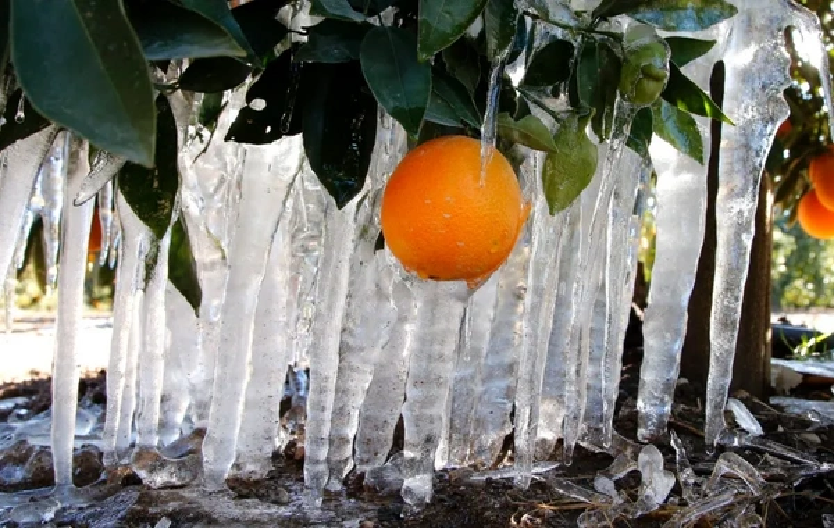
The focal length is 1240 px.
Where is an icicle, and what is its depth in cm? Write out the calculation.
Location: (68, 317)
Opposite edges: (60, 487), (77, 139)
Span in the image = √((77 − 60)² + (487 − 139)²) = 348 px
Real span ≈ 22.1 cm
Depth = focal length × real span / span in the image = 1240 × 22.1 / 348 = 78.7 cm
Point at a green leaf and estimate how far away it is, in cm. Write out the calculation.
Location: (338, 127)
Opposite edges: (334, 64), (345, 204)
Span in the image = √((345 − 334)² + (204 − 64)²) = 140 px
Real span ≈ 7.1 cm
Depth = focal length × real span / span in the image = 1240 × 7.1 / 140 = 62.9 cm
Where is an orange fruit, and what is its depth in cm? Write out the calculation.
Location: (452, 211)
Opposite edges: (442, 138), (470, 286)
Span in the image = √((470 − 442)² + (286 − 138)²) = 151 px
Real span ≈ 7.4 cm
Depth = focal length × real span / span in the image = 1240 × 7.4 / 151 = 60.8 cm
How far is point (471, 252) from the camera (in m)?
0.607
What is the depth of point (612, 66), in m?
0.631
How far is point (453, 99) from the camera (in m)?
0.593
